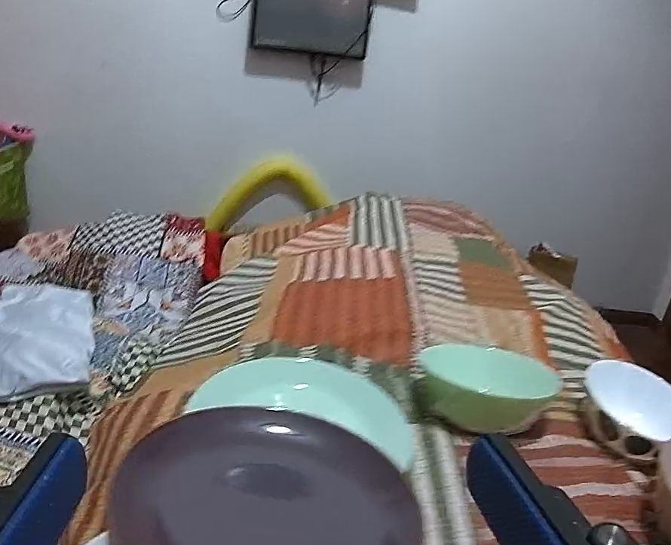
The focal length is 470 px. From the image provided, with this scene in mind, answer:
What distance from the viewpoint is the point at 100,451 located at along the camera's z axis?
341 millimetres

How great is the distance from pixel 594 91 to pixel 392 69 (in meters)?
0.920

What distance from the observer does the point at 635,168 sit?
183.2 centimetres

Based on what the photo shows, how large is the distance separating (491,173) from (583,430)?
151.9cm

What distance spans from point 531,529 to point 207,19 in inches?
67.49

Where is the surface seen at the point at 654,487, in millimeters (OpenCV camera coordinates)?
(309, 190, 325)

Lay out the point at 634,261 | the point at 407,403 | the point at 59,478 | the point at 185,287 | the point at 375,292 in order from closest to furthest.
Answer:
the point at 59,478 < the point at 407,403 < the point at 375,292 < the point at 185,287 < the point at 634,261

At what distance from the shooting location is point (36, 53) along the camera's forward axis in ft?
4.425

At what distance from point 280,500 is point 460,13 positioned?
174.4cm

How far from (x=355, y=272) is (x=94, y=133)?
4.410 feet

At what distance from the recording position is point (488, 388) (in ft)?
1.515

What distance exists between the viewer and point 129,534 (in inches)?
8.00

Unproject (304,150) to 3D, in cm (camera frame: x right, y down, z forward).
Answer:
(-10.5, -44.9, 165.9)

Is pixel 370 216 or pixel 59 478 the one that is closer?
pixel 59 478

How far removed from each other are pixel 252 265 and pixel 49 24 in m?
1.427

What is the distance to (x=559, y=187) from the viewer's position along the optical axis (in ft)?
6.001

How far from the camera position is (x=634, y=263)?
6.717 ft

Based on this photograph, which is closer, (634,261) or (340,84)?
(340,84)

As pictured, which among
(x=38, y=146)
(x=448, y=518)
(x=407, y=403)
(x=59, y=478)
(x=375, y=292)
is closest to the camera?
(x=59, y=478)

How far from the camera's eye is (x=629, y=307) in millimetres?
2157

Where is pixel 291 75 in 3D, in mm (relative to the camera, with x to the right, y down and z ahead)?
(-141, -703, 1543)

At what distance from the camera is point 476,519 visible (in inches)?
11.32

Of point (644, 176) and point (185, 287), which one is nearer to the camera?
point (185, 287)
